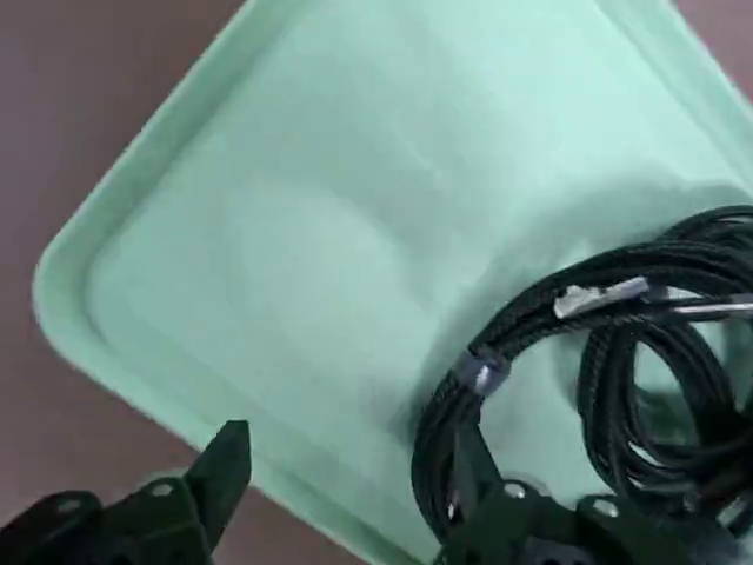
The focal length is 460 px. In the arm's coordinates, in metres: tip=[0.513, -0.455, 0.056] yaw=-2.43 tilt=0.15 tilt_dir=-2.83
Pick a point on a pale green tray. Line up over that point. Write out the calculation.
Pale green tray: pixel (361, 171)
Spot straight below the gripper: (346, 378)
Offset right in the image ~ 0.009 m
Offset up in the image ~ 0.091 m
Image right, in the arm's axes = (cos(yaw), sin(yaw)) = (cos(-2.43), sin(-2.43)) = (-0.757, -0.653)
Image up, in the arm's axes = (-sin(yaw), cos(yaw)) = (0.653, -0.757)
Move = offset right * image right + offset up * image up = 0.009 * (-0.757, -0.653) + 0.091 * (0.653, -0.757) = (0.053, -0.075) m
New position = tip + move = (0.513, -0.455) + (0.053, -0.075) = (0.566, -0.530) m
Length of the move = sqrt(0.053**2 + (-0.075)**2) = 0.092 m
Lined up to begin with (within 0.02 m)? 0.092 >= 0.02, so no
